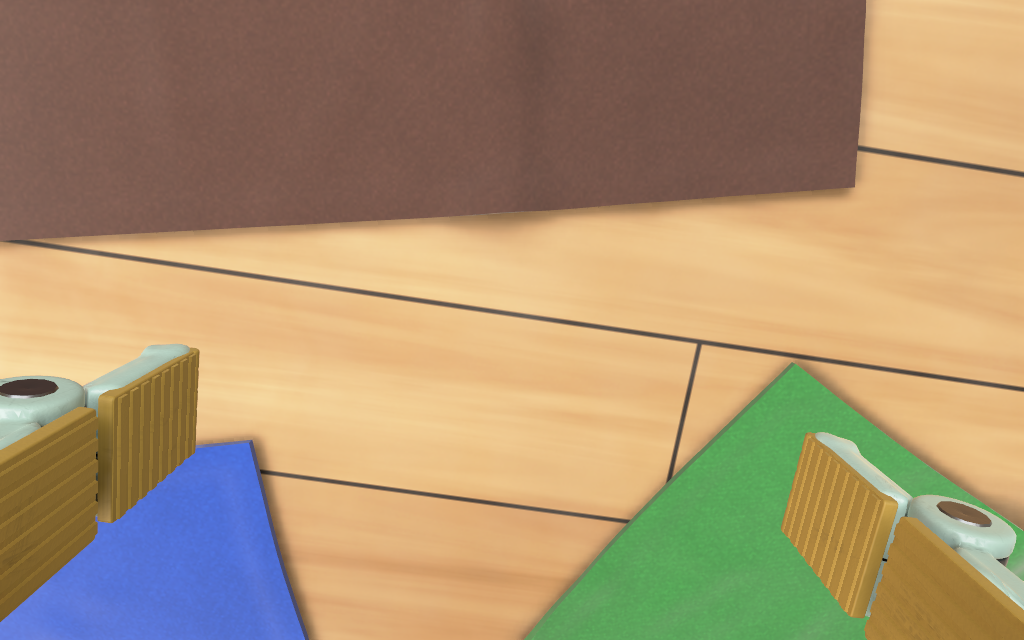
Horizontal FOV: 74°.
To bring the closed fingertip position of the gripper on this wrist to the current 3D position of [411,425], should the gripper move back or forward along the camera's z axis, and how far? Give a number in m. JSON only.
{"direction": "forward", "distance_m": 0.139}

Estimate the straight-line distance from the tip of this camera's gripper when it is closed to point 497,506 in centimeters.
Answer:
16.1

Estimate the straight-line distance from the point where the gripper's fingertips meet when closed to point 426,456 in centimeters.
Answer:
15.2

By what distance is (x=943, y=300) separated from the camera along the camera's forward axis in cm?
32.7

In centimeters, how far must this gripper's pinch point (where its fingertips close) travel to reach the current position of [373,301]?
14.6

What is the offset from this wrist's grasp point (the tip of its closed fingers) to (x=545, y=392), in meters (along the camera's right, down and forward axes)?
(0.020, 0.000, 0.135)

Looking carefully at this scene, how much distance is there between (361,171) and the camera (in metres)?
0.31

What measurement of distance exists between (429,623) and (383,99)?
10.58 inches

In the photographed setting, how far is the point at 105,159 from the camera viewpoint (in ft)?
1.00

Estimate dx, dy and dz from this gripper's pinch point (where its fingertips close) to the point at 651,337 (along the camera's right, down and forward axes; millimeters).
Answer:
(71, -27, 129)

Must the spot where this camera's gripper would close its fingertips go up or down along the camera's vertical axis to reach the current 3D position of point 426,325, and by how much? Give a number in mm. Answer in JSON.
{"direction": "up", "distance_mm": 33}

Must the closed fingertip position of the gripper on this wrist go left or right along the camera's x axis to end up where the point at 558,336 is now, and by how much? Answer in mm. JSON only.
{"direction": "right", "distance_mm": 26}

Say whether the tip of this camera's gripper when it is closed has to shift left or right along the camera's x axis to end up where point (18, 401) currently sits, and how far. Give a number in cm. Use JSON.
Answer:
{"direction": "left", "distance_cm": 10.0}

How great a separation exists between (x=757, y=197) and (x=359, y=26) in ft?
0.63

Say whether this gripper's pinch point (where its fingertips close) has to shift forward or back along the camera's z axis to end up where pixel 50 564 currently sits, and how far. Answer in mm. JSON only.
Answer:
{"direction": "back", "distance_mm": 64}

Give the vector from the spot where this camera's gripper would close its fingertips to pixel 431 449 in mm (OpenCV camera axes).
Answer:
(-37, 30, 142)

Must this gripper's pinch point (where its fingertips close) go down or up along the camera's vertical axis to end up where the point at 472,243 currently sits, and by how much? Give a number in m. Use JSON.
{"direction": "up", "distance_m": 0.071}

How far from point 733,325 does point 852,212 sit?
0.07m

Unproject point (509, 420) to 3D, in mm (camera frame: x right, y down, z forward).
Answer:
(-1, 50, 340)

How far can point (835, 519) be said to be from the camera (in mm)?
179
